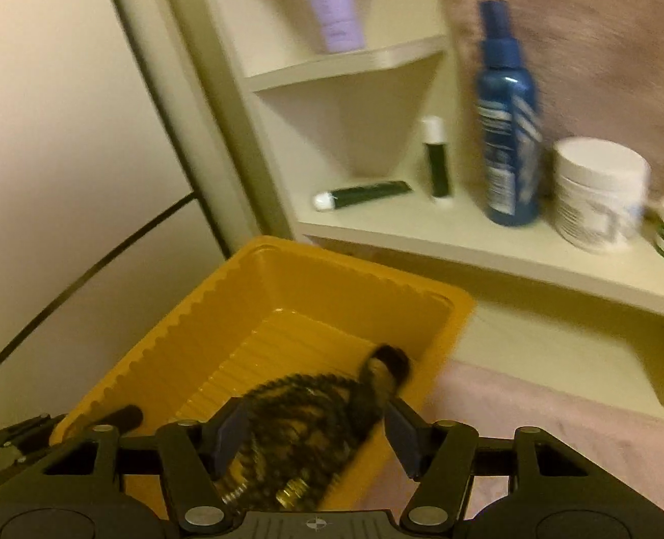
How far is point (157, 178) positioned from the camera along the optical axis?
0.433 m

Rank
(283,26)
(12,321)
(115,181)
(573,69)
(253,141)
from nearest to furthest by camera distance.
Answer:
(573,69), (283,26), (12,321), (115,181), (253,141)

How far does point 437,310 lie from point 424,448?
182 millimetres

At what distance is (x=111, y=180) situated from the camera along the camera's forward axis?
15.14 inches

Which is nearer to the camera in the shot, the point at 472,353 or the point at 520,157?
the point at 520,157

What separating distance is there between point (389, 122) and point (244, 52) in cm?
13.9

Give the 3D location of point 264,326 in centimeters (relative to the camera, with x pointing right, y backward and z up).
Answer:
(-6.5, -36.0, -5.5)

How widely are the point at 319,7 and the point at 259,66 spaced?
0.068 m

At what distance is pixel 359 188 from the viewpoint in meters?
0.325

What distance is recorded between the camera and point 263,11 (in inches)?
9.91

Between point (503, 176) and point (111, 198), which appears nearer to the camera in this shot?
point (503, 176)

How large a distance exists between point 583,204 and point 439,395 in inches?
6.59

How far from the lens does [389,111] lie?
0.315m

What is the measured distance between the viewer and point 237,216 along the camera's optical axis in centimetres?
48.7

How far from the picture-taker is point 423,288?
10.43 inches

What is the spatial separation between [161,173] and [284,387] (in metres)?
0.317

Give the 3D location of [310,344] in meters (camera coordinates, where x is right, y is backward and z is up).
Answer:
(-0.019, -0.327, -0.065)

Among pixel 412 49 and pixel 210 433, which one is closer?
pixel 210 433

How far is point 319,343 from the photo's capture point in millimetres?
327

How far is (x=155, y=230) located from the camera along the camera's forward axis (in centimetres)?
44.5

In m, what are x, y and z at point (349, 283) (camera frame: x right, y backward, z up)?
(0.014, -0.300, -0.011)

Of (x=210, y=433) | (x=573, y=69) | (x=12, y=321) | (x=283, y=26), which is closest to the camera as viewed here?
(x=210, y=433)

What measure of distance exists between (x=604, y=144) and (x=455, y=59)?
0.408 feet
